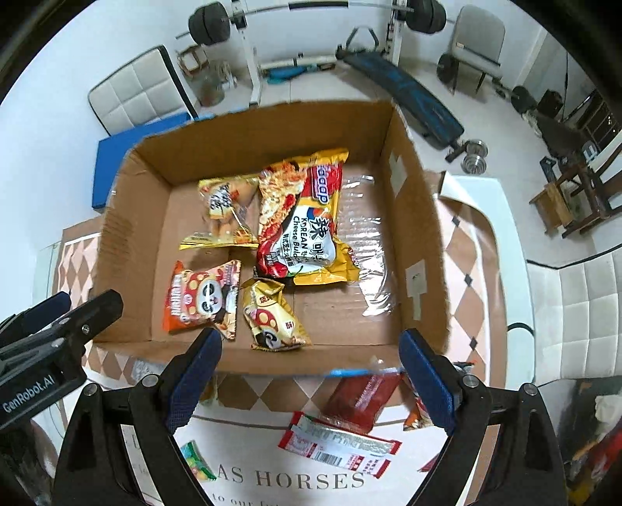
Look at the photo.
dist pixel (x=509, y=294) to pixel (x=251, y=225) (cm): 38.0
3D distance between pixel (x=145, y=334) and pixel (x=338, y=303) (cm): 26.1
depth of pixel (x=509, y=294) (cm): 26.7
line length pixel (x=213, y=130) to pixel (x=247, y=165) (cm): 7.2
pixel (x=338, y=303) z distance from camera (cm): 26.0
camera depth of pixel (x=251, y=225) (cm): 26.2
